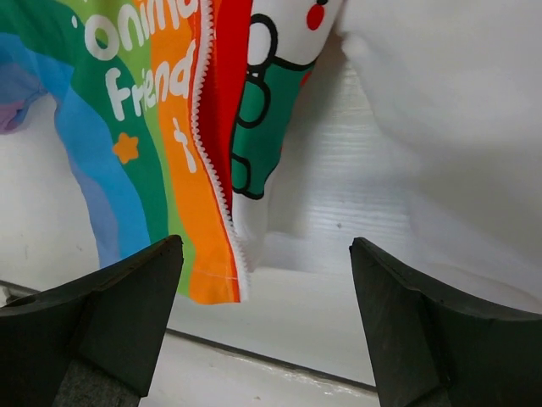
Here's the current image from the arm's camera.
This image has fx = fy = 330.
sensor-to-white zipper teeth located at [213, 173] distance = 187mm
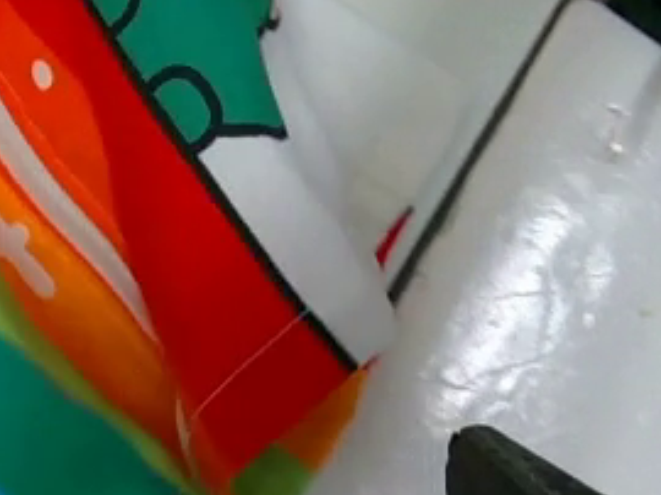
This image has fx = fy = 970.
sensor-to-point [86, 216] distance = 292mm
